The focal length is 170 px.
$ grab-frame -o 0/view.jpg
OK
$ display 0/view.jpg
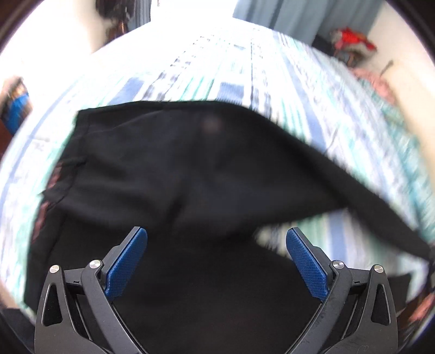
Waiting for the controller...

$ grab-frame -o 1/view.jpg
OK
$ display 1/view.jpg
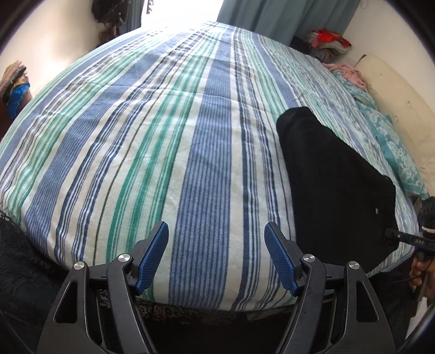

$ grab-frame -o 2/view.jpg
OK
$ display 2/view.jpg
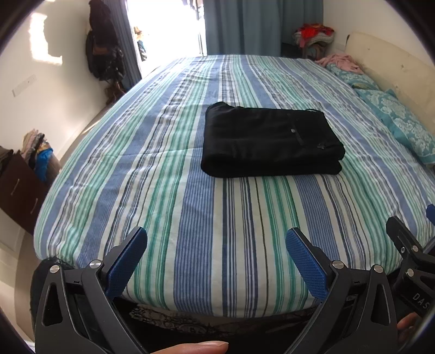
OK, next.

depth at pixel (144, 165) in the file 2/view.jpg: 365 mm.
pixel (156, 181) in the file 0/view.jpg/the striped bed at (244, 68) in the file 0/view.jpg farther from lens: The striped bed at (244, 68) in the file 0/view.jpg.
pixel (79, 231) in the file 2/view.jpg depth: 253 mm.
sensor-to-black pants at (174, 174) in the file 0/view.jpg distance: 174 mm.
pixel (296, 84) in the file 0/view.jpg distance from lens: 393 mm.
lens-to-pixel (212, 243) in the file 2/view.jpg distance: 228 mm.
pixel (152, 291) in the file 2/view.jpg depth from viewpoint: 188 mm.
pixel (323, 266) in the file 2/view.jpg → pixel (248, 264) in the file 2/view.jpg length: 159 mm.
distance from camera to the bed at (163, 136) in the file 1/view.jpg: 206 mm.
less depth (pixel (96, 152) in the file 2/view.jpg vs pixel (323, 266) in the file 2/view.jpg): Pixel (323, 266) in the file 2/view.jpg.
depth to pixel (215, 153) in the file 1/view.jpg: 207 mm.
